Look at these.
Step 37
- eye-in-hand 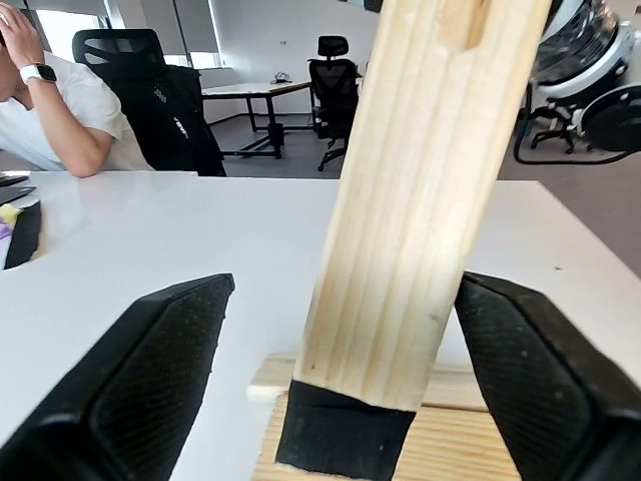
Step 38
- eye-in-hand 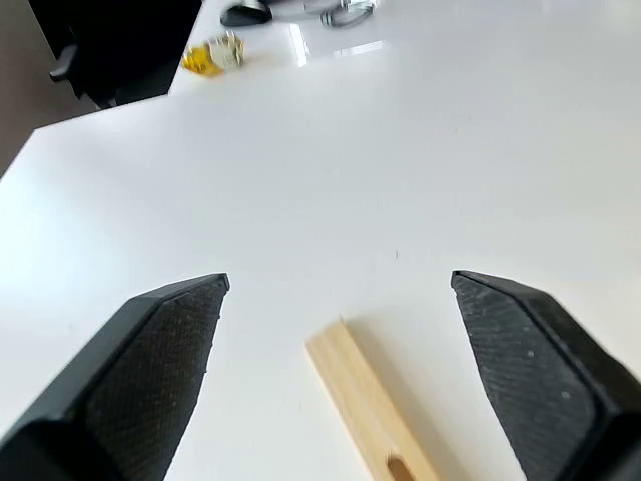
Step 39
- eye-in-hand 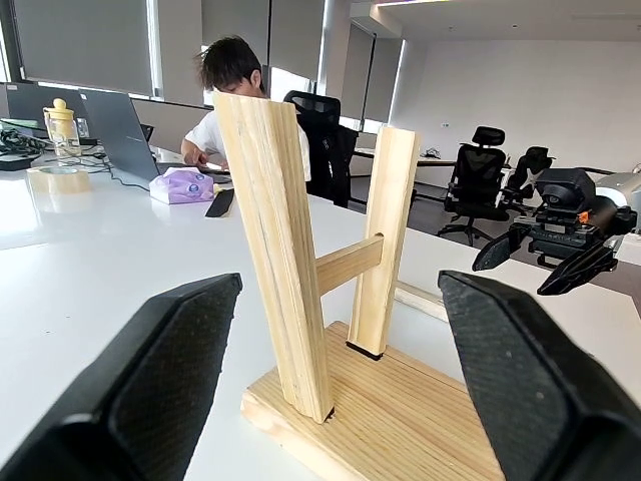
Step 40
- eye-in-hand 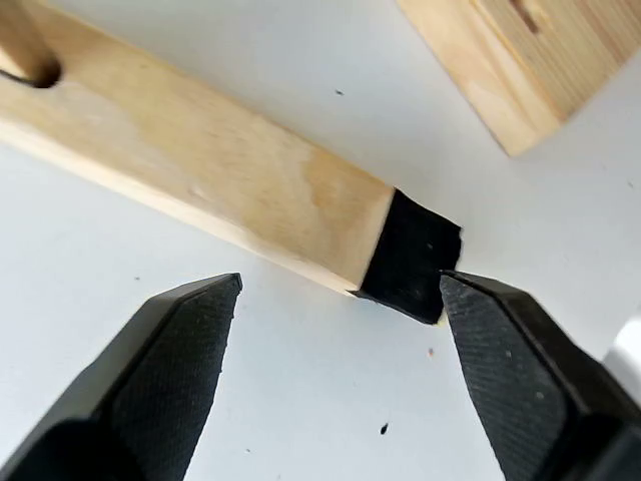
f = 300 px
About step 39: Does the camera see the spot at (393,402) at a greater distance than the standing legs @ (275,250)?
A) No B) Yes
B)
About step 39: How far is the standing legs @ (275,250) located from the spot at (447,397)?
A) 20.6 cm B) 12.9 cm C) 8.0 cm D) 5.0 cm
A)
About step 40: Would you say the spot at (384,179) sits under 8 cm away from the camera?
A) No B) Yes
A)
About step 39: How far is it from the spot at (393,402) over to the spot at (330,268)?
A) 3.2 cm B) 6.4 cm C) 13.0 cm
C)
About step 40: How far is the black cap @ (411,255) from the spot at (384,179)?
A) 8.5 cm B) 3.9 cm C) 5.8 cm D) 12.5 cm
B)
